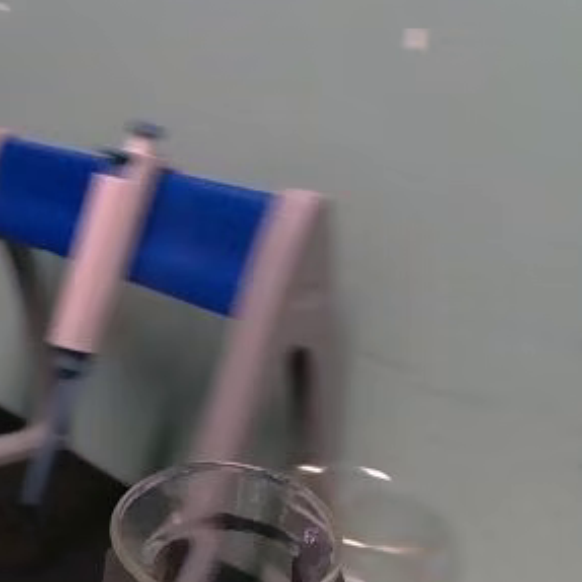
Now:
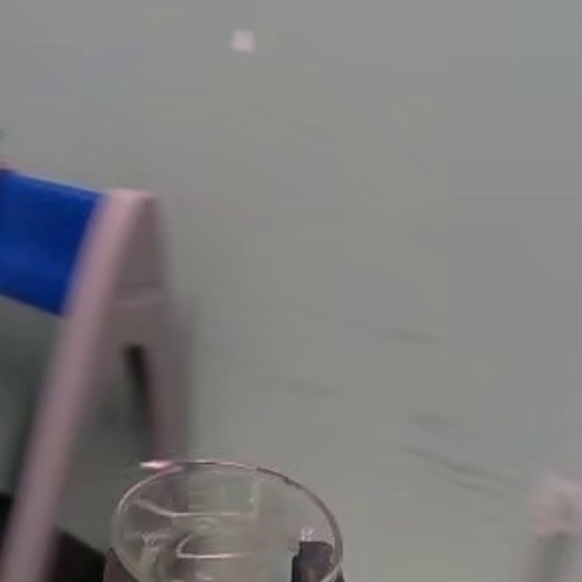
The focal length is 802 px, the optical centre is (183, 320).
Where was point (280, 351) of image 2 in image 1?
[446, 358]
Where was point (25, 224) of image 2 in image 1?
[190, 223]
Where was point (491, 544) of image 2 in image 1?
out of view
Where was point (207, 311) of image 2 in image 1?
[366, 314]
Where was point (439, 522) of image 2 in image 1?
out of view
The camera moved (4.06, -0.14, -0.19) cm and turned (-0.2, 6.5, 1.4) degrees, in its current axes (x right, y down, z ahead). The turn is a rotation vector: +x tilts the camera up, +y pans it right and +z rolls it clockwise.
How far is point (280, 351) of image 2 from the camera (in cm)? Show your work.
In image 1: (446, 358)
Lens distortion: small
Corrected for the turn = (446, 358) rotated by (0.2, -6.5, -1.4) degrees = (349, 349)
Parallax in x = 349 - 280 = 69 px
Pixels from centre = 349 - 183 = 166 px
Depth = (focal length * move right - pixels from centre * move ahead) / parallax = (802 * 4.06 - 166 * (-0.19)) / 69 = (3256.12 - (-31.54)) / 69 = 3287.66 / 69 = 47.6 cm
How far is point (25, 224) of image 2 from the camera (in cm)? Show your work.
In image 1: (190, 223)
Lens distortion: small
Corrected for the turn = (190, 223) rotated by (0.2, -6.5, -1.4) degrees = (96, 221)
Parallax in x = 96 - 25 = 71 px
Pixels from centre = 96 - 183 = -87 px
Depth = (focal length * move right - pixels from centre * move ahead) / parallax = (802 * 4.06 - (-87) * (-0.19)) / 71 = (3256.12 - 16.53) / 71 = 3239.59 / 71 = 45.6 cm
